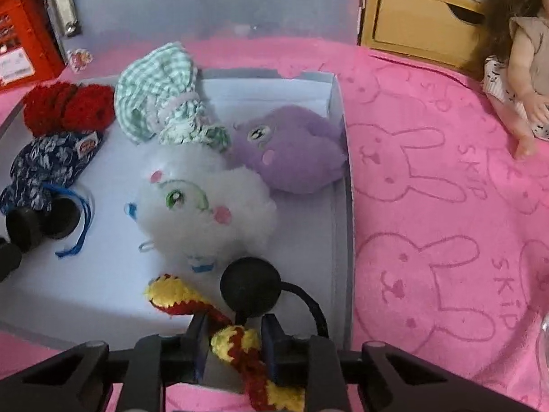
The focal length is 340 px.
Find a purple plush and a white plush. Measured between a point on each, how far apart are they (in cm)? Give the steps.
Purple plush: at (292, 147), depth ≈ 19.2 cm
White plush: at (201, 212), depth ≈ 17.2 cm
Difference in the image plane ≈ 6.5 cm
Depth difference = 19.2 - 17.2 = 2.0 cm
Straight-line distance = sqrt(difference in the image plane^2 + depth difference^2) = sqrt(6.5^2 + 2.0^2) = 6.8 cm
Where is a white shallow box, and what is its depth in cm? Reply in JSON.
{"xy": [53, 302], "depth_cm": 19.7}
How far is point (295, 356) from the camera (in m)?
0.091
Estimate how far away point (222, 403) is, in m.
0.162
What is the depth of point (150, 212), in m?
0.179
